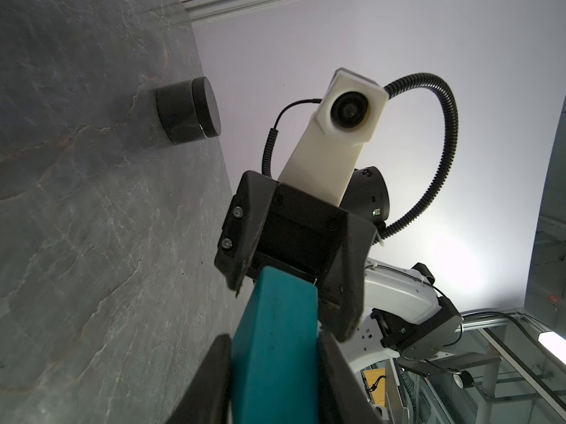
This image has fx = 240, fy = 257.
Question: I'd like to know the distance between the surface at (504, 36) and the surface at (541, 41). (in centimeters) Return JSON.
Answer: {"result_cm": 9.8}

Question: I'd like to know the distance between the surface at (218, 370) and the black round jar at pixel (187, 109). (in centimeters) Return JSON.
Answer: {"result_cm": 26.7}

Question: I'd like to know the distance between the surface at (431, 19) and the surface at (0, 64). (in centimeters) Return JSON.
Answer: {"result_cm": 76.9}

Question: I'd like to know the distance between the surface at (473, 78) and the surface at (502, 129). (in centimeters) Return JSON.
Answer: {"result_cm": 16.2}

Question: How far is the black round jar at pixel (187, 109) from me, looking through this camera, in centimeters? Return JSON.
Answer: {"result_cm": 26.8}

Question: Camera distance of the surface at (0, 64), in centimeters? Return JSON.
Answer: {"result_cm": 10.7}

